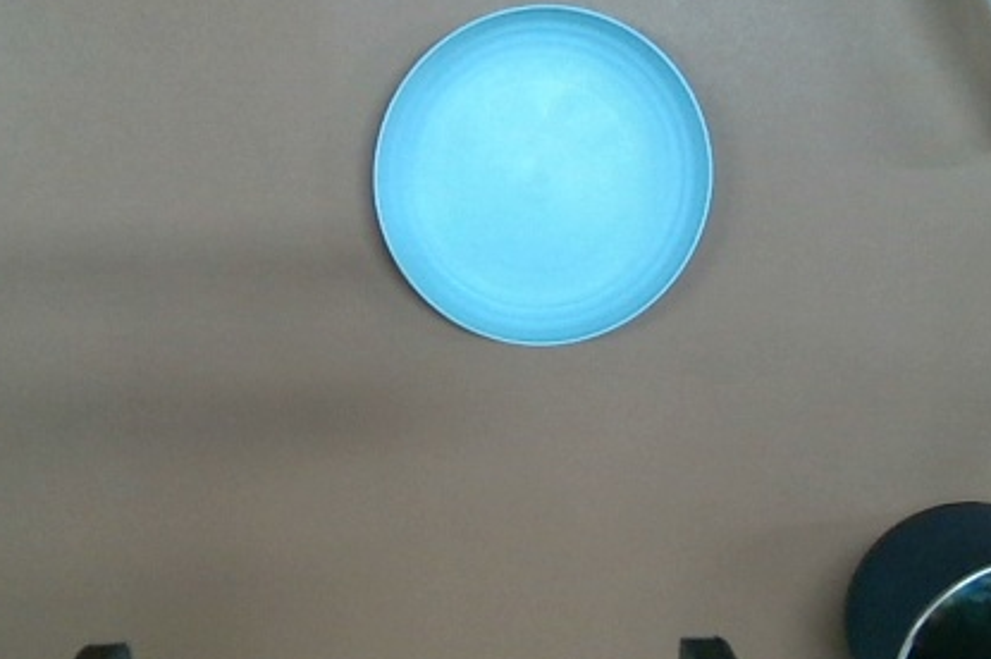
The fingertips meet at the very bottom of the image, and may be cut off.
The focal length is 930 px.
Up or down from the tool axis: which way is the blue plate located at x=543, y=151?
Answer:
Move the gripper up.
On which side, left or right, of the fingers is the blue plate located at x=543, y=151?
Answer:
Right, judging by the image.
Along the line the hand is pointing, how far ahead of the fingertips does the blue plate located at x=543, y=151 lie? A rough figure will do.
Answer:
41 cm ahead.
